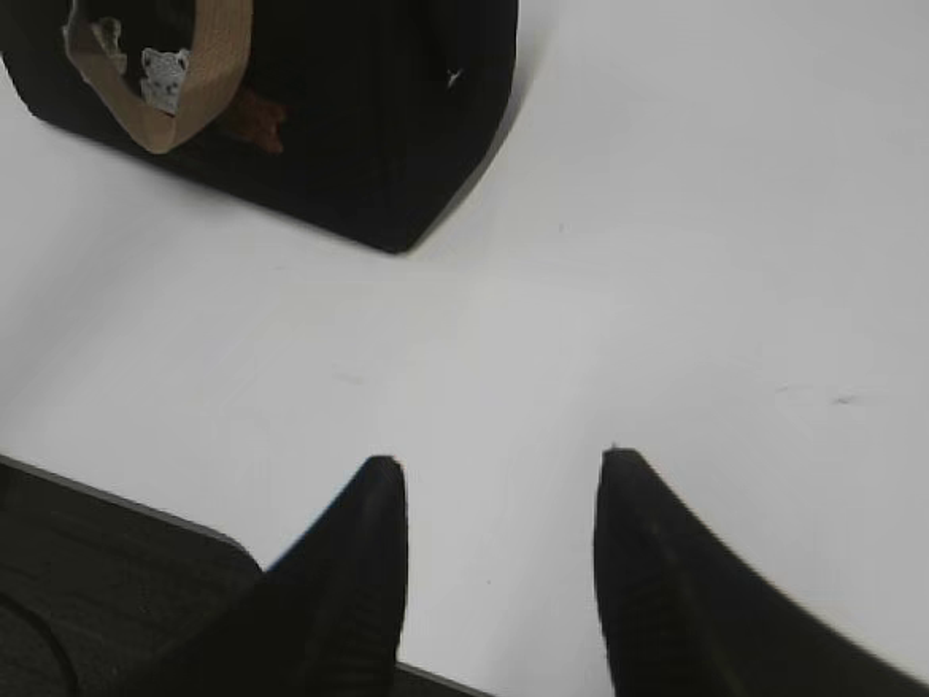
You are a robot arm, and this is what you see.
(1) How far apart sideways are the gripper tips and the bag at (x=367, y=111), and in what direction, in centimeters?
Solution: 5.7 centimeters left or so.
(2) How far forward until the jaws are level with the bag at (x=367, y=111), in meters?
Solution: 0.270 meters from the fingertips.
